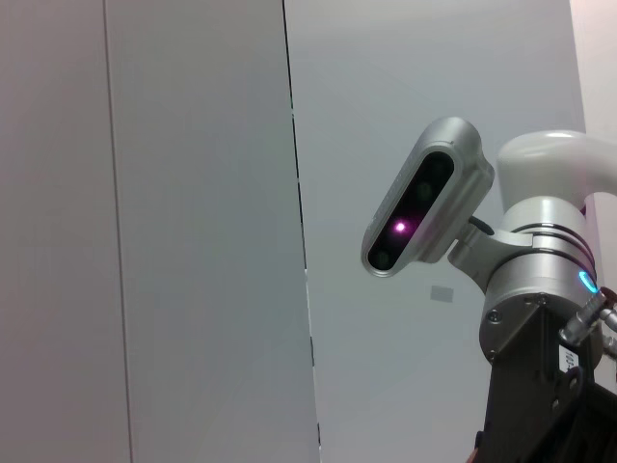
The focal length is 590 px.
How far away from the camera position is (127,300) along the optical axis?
57.0 centimetres

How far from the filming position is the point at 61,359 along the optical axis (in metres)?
0.49

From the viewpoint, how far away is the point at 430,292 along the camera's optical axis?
842mm

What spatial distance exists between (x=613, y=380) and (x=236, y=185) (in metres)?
0.55

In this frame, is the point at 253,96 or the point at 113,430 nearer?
the point at 113,430

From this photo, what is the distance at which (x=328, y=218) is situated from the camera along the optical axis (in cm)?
90.4

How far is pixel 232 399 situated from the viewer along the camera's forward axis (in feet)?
2.34

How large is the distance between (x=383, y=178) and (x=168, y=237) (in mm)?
367

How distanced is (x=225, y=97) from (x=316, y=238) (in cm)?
26.7

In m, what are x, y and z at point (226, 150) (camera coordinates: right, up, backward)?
(-0.097, 0.106, -0.749)

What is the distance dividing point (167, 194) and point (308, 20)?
0.43 meters

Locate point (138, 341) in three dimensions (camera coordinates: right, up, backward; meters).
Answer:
(-0.161, -0.106, -0.579)

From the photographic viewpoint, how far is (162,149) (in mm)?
637

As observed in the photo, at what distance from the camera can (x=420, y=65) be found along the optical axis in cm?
85.2

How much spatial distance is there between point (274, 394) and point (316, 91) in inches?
18.04

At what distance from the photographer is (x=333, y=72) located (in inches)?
35.59

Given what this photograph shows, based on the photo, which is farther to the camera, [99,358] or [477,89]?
[477,89]

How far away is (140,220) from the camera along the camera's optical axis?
0.59 metres

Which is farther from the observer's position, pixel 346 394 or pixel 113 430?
pixel 346 394

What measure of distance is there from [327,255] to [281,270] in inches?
3.46

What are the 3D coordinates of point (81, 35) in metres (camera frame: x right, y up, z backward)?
(-0.204, 0.184, -0.549)
